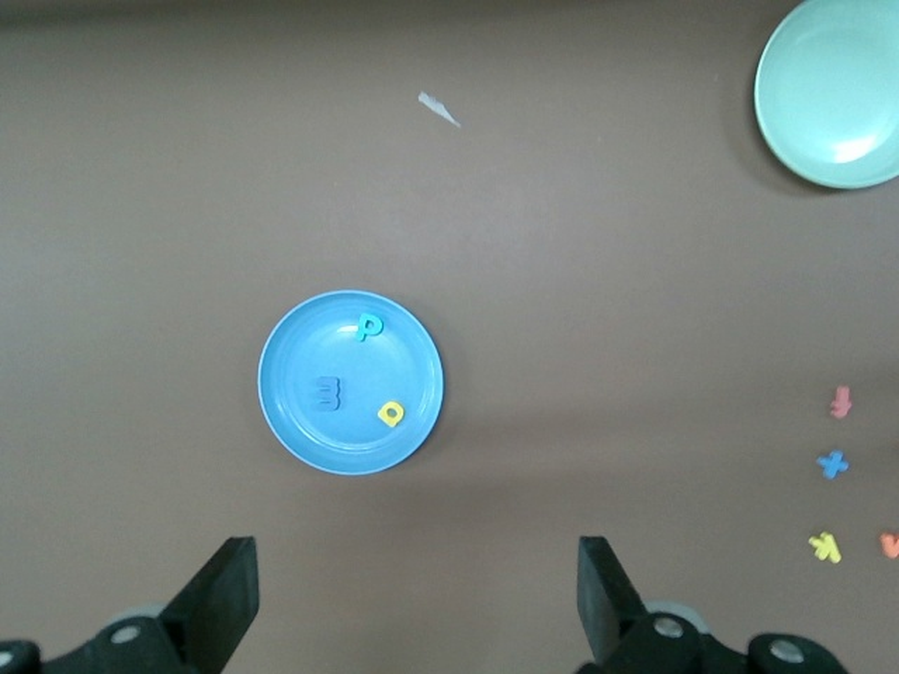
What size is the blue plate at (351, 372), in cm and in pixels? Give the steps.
Physical size ~ 19.6 cm
Opposite edges: (259, 382), (443, 382)
Size in the image = 443 - 259 = 184 px
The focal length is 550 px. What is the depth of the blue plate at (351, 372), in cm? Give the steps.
Depth = focal length * physical size / size in the image = 550 * 19.6 / 184 = 58.6 cm
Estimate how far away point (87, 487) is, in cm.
61.5
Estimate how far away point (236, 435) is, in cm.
60.6
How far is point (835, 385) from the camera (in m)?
0.59
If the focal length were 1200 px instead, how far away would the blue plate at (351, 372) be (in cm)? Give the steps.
Depth = focal length * physical size / size in the image = 1200 * 19.6 / 184 = 127.8 cm
